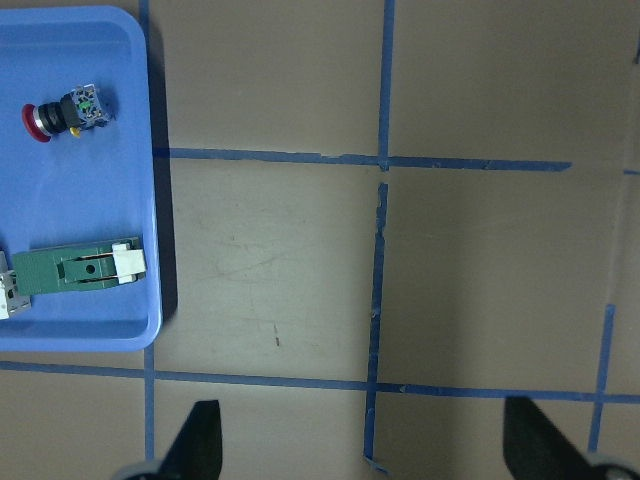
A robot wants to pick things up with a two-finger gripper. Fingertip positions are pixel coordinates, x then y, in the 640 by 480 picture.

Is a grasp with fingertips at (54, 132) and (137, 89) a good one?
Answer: No

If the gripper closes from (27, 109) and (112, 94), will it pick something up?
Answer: Yes

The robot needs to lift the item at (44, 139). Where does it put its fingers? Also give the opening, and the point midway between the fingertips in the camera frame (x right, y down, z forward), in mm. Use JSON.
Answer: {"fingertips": [[66, 79], [86, 153]], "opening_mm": 70, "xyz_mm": [-234, -115, 435]}

